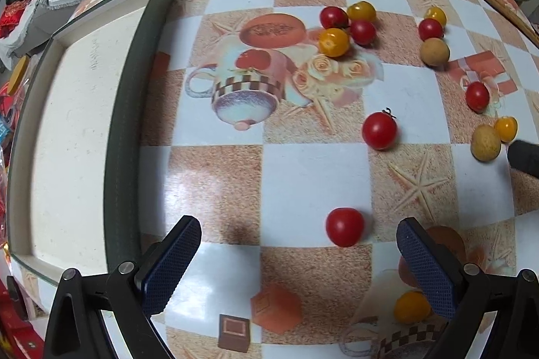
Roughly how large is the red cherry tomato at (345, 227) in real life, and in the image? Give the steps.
Actual size ≈ 2.0 cm
Edges: (325, 227), (364, 227)
Size in the image = 364 - 325 = 39 px
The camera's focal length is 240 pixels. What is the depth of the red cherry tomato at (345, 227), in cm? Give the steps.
Depth = focal length × actual size / size in the image = 240 × 2.0 / 39 = 12.3 cm
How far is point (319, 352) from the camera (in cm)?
10.6
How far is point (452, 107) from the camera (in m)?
0.15
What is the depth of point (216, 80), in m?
0.16
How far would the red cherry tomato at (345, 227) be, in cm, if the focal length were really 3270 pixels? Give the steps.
Depth = focal length × actual size / size in the image = 3270 × 2.0 / 39 = 167.7 cm
